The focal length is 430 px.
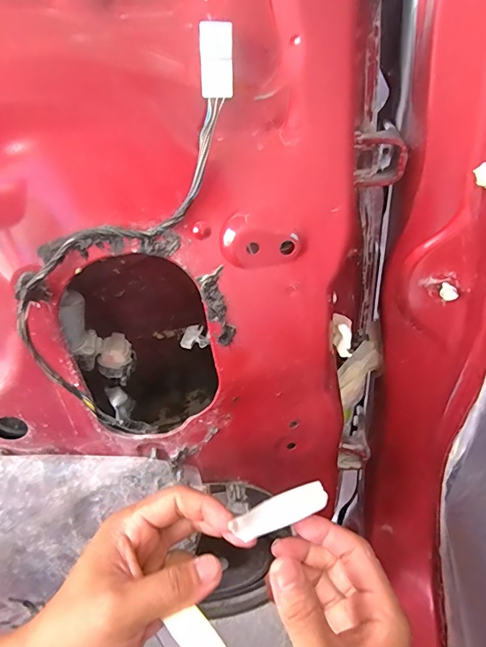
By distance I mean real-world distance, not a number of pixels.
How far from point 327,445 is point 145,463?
16.0 centimetres

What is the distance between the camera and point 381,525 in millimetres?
537

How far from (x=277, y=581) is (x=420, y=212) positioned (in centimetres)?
28.7

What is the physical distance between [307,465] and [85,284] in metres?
0.259

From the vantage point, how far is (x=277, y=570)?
241 millimetres

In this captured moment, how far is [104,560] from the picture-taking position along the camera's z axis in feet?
0.878

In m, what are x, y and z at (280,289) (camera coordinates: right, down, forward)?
(0.025, -0.023, 0.293)

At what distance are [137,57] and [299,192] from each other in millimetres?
117

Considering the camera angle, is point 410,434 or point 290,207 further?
point 410,434

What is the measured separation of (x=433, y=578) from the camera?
476 millimetres

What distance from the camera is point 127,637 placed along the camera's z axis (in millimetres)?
242

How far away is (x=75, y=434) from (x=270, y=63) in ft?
0.982

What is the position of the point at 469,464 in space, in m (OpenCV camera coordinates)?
(0.209, 0.130, 0.397)

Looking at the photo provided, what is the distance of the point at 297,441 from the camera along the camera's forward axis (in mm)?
381

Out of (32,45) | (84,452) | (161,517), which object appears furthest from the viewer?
(84,452)

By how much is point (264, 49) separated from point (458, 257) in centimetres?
22.6

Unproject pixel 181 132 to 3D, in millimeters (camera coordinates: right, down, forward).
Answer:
(-35, -109, 246)

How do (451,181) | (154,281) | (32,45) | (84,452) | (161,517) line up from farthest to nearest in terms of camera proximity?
1. (154,281)
2. (84,452)
3. (451,181)
4. (161,517)
5. (32,45)

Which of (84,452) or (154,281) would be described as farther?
(154,281)

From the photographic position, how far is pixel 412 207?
0.352 m

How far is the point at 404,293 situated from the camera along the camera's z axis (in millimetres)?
389

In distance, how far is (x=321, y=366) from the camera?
328 millimetres

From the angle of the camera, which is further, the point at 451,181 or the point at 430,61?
the point at 451,181
